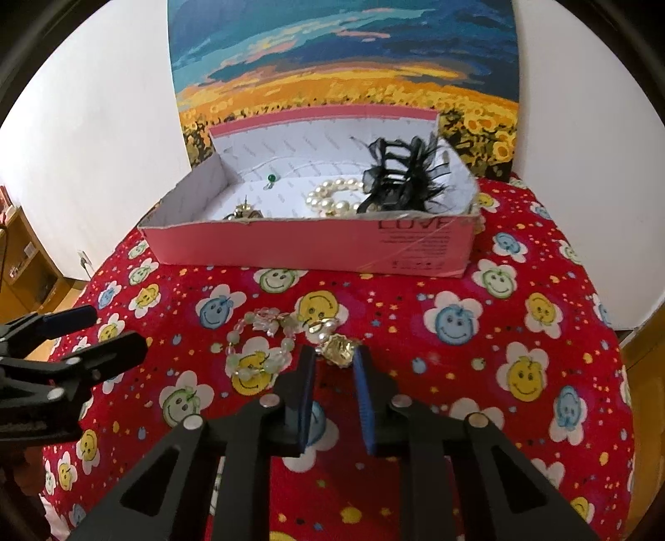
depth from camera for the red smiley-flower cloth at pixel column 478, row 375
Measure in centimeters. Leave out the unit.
12.2
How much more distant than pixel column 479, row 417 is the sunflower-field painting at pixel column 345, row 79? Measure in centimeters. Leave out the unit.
17.6
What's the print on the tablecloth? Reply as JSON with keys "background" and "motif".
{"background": "red", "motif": "smiley-face flowers"}
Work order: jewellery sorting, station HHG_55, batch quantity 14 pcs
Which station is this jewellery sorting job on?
Station HHG_55
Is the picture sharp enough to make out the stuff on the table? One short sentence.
Yes, the items on the table are clear enough to make out.
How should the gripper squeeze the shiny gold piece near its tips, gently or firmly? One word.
Gently
